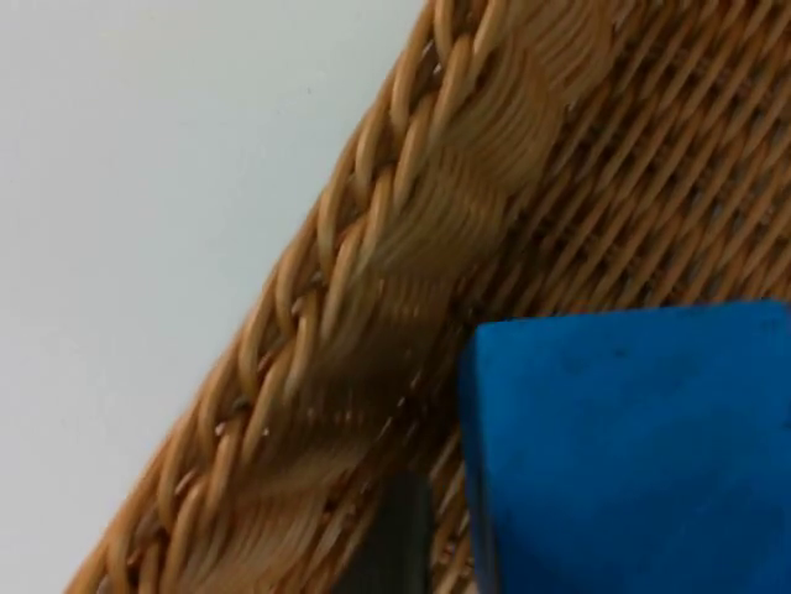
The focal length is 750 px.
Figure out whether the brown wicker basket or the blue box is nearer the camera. The blue box.
